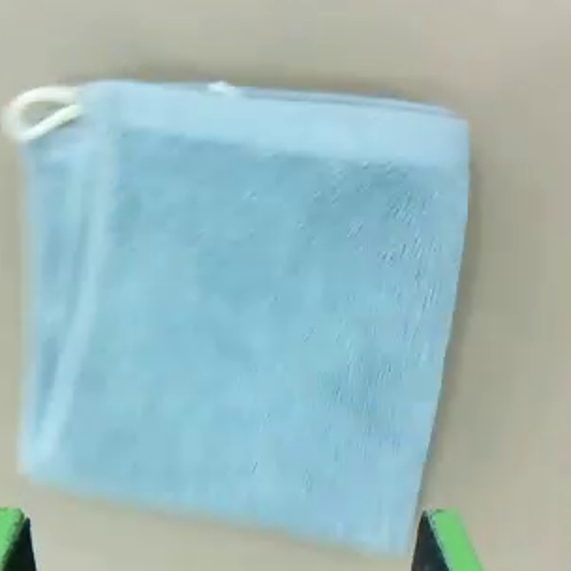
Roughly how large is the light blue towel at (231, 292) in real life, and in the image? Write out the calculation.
Actual size: about 17.0 cm
Edges: (208, 514), (253, 90)
Size in pixels = sqrt((253 - 208)^2 + (514 - 90)^2) = 426 px
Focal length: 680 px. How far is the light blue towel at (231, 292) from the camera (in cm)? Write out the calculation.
Depth = focal length * actual size / size in pixels = 680 * 17.0 / 426 = 27.1 cm
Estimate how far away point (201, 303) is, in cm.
27.2
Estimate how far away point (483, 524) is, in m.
0.279
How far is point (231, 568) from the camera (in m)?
0.310
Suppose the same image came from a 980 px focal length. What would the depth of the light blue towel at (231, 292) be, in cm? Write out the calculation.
Depth = focal length * actual size / size in pixels = 980 * 17.0 / 426 = 39.1 cm
